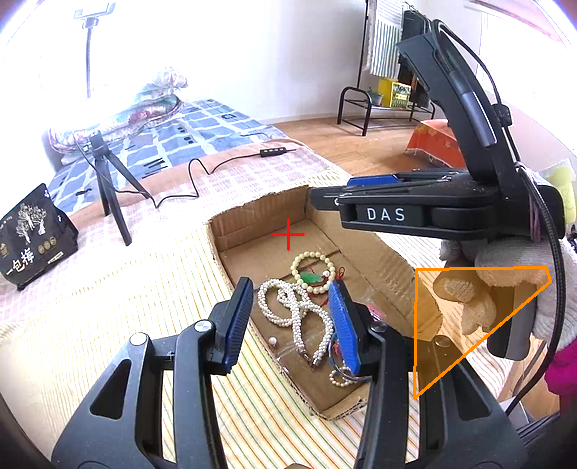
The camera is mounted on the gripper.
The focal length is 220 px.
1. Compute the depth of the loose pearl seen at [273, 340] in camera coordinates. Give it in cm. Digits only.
21.5
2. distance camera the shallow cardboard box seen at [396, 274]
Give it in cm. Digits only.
24.1
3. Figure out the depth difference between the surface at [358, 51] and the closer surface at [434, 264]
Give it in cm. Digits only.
129.4
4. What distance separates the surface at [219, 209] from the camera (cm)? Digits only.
38.1
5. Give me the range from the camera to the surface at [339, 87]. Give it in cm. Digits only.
181.9
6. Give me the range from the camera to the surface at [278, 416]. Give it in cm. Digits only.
15.8
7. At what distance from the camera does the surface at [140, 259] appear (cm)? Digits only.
27.9
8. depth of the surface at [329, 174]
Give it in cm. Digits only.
46.2
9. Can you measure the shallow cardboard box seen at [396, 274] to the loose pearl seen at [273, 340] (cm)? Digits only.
16.2
